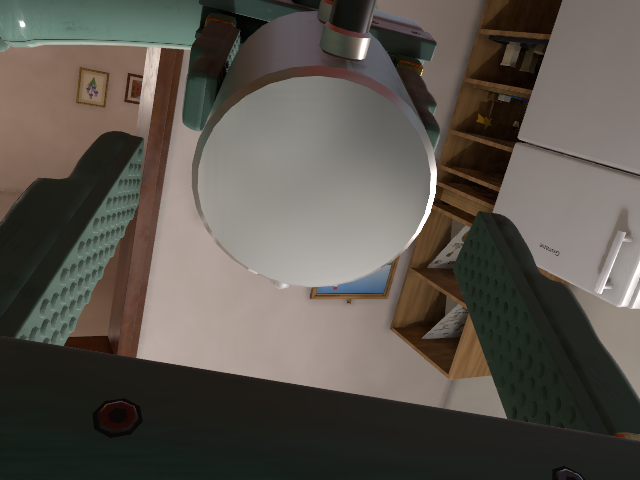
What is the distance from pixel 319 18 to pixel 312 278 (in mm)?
85

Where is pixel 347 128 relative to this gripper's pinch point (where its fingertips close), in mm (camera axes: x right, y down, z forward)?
(10, -20, -6)

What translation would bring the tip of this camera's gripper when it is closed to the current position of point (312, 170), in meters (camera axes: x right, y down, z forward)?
(0.001, -0.010, 0.000)

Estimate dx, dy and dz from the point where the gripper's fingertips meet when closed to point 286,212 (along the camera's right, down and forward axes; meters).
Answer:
(-0.007, 0.001, 0.007)

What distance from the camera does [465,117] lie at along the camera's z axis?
2.357m

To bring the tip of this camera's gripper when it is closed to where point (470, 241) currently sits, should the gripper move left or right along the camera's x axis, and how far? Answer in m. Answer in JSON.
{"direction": "right", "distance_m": 0.043}

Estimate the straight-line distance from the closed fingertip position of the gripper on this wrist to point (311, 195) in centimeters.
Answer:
0.6

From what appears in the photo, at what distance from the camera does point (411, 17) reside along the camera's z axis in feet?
6.908

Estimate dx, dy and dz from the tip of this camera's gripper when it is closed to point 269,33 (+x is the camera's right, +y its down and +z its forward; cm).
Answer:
(-1.4, -5.9, 3.3)

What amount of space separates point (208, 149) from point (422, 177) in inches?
2.28

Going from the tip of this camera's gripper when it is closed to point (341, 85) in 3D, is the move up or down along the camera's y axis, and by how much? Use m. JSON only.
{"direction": "up", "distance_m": 0.029}

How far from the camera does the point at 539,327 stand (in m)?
0.113

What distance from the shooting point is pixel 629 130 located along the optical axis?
160.3cm

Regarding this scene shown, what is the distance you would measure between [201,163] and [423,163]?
5.9cm

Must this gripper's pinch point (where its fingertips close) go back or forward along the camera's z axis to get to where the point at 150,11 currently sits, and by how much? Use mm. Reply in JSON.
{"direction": "forward", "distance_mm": 192}

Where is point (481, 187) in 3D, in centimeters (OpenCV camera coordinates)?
(72.1, -23.4, 253.1)

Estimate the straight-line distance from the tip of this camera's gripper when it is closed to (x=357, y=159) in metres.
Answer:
0.018

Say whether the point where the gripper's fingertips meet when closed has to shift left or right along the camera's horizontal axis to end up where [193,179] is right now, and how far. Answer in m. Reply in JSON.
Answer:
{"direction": "left", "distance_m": 0.032}

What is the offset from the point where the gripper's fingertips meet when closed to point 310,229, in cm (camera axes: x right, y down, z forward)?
(0.0, 0.6, 1.0)

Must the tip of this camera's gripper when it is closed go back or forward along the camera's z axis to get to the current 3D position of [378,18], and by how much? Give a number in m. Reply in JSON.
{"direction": "forward", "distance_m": 0.128}
